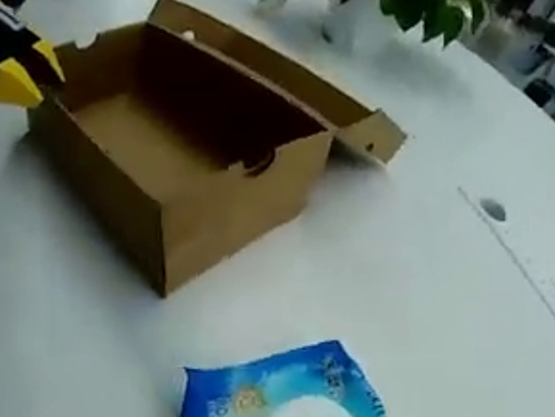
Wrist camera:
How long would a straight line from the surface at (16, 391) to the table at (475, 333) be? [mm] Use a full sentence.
The actual distance between the surface at (16, 391) and the table at (475, 333) is close to 358 mm.
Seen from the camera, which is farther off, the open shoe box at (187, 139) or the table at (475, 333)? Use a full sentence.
Ranking the open shoe box at (187, 139) and the table at (475, 333) by depth, the farther comes out as the open shoe box.
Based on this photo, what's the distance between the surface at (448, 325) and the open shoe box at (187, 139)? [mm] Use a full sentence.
The Euclidean distance from the surface at (448, 325) to the open shoe box at (187, 139) measures 308 mm.
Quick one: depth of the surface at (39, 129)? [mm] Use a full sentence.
The depth of the surface at (39, 129) is 359 mm.
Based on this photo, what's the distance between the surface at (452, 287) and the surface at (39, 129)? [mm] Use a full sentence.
The 3D distance between the surface at (452, 287) and the surface at (39, 129) comes to 430 mm.
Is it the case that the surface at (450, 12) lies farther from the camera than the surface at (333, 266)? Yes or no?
Yes.
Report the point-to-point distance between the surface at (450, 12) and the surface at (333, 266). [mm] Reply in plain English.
Straight-line distance, the surface at (450, 12) to the surface at (333, 266): 526 mm.
